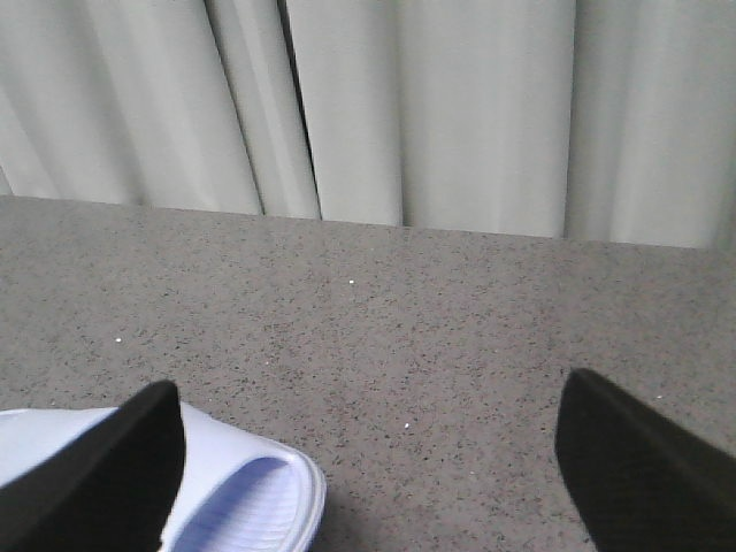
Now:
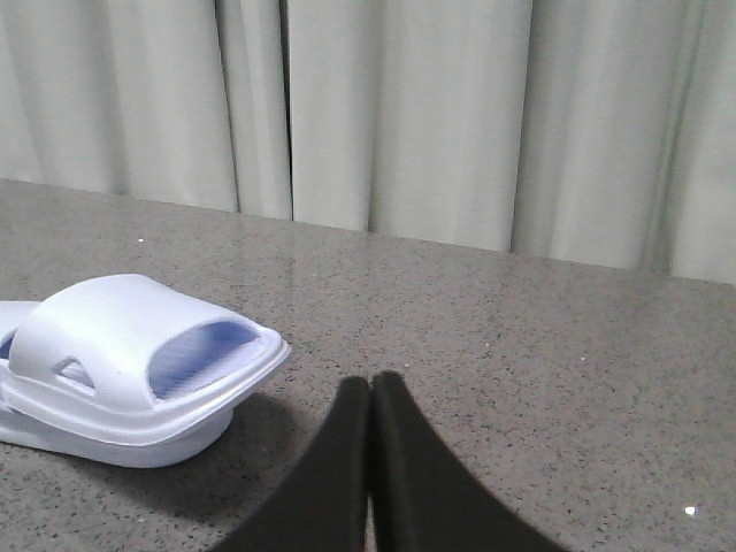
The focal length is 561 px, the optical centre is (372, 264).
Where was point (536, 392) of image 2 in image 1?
hidden
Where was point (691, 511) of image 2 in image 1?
out of view
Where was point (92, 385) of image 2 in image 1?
out of view
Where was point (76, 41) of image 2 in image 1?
[60, 49]
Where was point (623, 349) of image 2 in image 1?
[707, 377]
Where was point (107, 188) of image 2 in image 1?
[124, 198]
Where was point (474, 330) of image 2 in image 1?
[533, 365]
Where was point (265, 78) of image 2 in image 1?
[269, 73]
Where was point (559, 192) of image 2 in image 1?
[619, 169]
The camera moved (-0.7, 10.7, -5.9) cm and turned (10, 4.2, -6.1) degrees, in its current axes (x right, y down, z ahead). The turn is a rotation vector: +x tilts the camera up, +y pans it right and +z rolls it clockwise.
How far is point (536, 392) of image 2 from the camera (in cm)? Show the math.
In image 1: hidden, so can't triangulate
Depth ~ 40.2 cm
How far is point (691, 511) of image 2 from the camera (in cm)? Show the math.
In image 1: out of view, so can't triangulate
Depth ~ 31.0 cm
